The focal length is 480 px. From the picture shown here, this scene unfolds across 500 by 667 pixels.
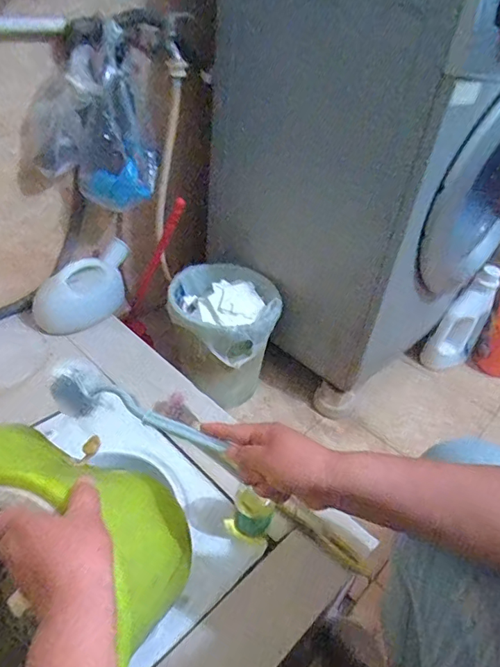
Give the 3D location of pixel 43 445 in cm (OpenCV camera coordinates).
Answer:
(-27.9, 15.2, 64.2)

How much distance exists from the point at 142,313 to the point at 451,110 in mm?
929

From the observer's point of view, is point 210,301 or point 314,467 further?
point 210,301

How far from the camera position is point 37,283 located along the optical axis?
109.4 cm

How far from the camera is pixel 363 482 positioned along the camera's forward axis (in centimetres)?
44.4

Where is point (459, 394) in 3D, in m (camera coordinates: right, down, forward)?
(0.568, 0.167, 1.288)

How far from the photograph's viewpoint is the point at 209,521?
74.4cm

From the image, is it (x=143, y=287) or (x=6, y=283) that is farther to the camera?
(x=143, y=287)

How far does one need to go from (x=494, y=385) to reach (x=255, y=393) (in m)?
0.67

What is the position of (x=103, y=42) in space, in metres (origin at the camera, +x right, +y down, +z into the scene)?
(-0.263, -0.523, 0.852)

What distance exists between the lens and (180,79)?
0.91m

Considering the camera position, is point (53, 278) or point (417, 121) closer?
point (417, 121)

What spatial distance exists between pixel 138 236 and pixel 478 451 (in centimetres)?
96.8

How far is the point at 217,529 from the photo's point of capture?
731 mm

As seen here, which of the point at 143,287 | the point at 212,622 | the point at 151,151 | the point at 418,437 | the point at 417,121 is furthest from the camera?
the point at 143,287

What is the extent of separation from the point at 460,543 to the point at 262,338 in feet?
2.16

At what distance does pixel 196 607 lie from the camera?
643 mm

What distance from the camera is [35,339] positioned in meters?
1.01

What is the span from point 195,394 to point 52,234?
0.50 m

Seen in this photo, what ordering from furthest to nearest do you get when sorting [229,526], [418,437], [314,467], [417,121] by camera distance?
[418,437]
[417,121]
[229,526]
[314,467]

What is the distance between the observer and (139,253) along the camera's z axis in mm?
1274

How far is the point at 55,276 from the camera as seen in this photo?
3.485ft

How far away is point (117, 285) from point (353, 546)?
0.75m
